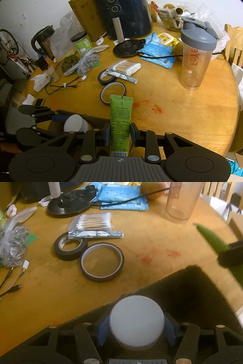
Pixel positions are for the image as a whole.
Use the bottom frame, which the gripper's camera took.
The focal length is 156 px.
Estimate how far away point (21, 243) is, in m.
0.265
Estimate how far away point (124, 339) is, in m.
0.114
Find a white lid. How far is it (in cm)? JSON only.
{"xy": [136, 321], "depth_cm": 12.2}
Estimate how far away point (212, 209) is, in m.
0.410
